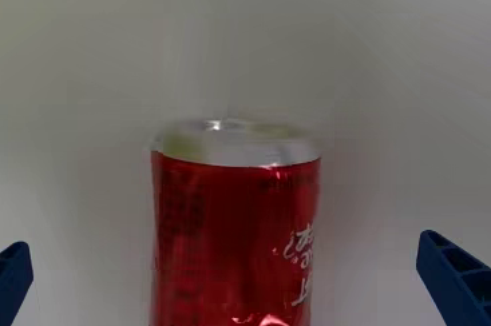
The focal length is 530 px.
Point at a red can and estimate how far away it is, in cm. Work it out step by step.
Pixel: (232, 318)
Edges: (152, 306), (310, 309)
Size in the image = sqrt((310 - 152)**2 + (309 - 306)**2) = 158 px
Real size ~ 4.7 cm
Distance = focal length * real size / size in the image = 530 * 4.7 / 158 = 15.8 cm
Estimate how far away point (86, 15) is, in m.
0.20
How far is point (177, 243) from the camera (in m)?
0.15
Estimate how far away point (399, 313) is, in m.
0.19
